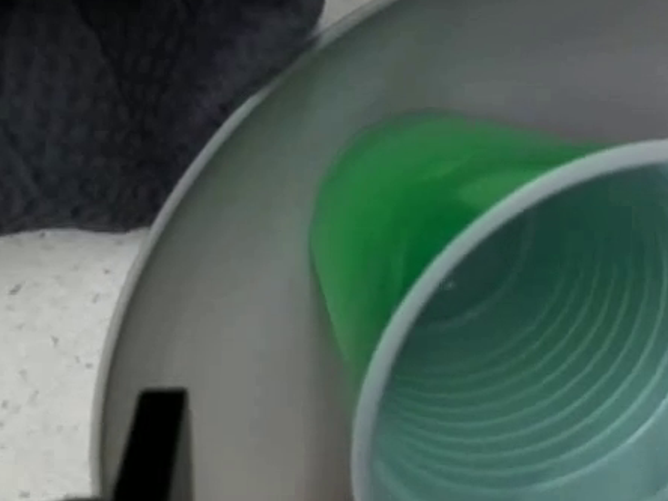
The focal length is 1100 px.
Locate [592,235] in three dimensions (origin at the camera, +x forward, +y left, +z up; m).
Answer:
(0.256, -0.059, 0.003)

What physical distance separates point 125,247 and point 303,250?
44mm

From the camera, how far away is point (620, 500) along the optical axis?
219mm

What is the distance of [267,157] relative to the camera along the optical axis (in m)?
0.262

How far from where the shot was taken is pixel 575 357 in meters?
0.254

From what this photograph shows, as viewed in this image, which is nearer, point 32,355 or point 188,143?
point 188,143

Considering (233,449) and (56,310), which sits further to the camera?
(233,449)

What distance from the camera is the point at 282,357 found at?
11.32 inches

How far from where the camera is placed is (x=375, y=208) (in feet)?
0.723

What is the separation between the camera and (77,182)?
0.234 m

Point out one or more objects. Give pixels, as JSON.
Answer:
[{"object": "green cup", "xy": [422, 211]}]

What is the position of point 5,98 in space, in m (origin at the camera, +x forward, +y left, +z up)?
(0.224, 0.068, 0.031)

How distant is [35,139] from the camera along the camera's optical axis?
0.227 meters

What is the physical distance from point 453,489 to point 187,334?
0.282 feet

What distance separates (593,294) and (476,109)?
0.056 m

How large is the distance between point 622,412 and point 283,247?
0.091 m

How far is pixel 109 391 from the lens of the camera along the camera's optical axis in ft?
0.876

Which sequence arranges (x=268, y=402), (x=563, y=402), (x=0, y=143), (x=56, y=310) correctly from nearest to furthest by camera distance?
(x=0, y=143) → (x=563, y=402) → (x=56, y=310) → (x=268, y=402)
